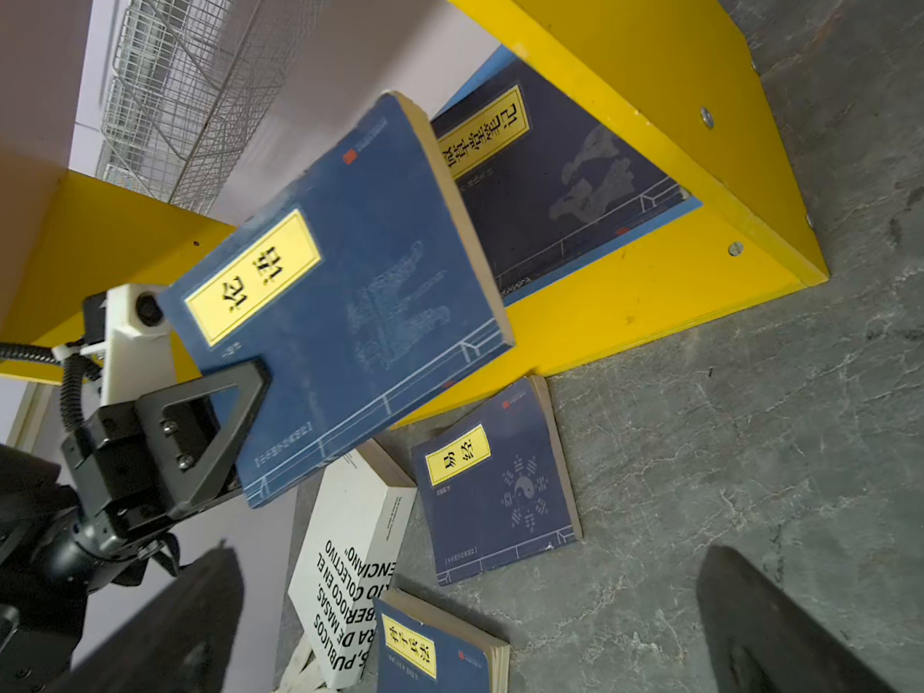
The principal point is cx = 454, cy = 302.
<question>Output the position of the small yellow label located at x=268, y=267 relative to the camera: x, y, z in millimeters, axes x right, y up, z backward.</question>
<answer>(-107, 15, -262)</answer>
